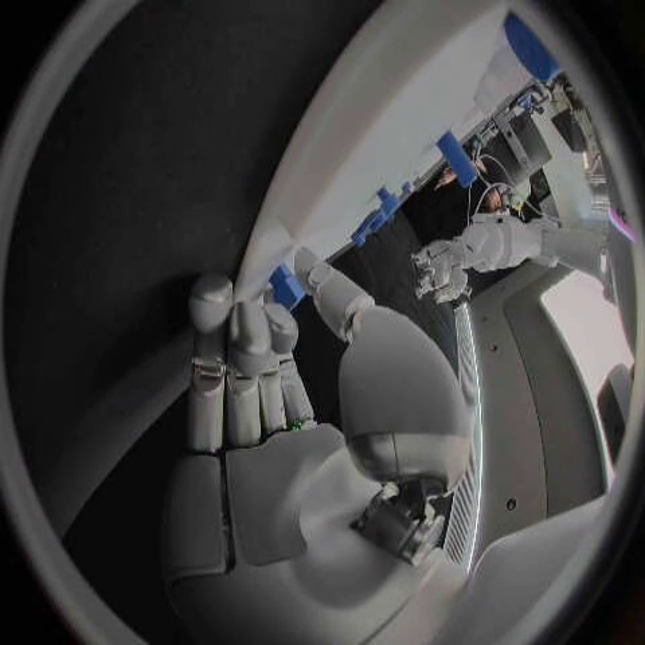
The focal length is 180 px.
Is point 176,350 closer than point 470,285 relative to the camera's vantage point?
Yes

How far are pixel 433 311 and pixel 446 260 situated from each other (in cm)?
172.6

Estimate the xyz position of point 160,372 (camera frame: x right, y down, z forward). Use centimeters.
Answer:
(-11.6, 3.1, 10.1)

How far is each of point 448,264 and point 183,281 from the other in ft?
1.442

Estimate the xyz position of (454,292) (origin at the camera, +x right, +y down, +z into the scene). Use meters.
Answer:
(0.292, -0.050, 0.320)

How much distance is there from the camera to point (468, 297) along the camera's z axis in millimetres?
2397

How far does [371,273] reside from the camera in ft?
3.731

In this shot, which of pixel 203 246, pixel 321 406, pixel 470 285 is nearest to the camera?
pixel 203 246

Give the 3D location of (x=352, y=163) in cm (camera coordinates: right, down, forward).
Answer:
(1.1, -4.2, 5.0)

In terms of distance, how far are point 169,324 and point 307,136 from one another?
92 mm

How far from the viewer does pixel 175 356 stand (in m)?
0.106

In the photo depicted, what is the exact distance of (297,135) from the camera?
4.6 centimetres

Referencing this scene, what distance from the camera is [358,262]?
3.528 ft

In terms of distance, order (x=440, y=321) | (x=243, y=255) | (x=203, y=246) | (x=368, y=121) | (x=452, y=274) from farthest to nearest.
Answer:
(x=440, y=321) → (x=452, y=274) → (x=243, y=255) → (x=203, y=246) → (x=368, y=121)

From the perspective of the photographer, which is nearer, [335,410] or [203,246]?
[203,246]

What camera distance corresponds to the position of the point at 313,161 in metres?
0.050

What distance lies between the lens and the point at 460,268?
31.6 centimetres

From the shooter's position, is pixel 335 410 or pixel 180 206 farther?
pixel 335 410

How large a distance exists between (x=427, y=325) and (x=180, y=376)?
5.882ft

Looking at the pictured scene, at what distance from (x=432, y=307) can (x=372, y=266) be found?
1052 millimetres

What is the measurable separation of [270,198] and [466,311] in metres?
3.302

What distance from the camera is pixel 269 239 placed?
0.085 metres

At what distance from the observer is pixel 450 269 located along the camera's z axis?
326 mm
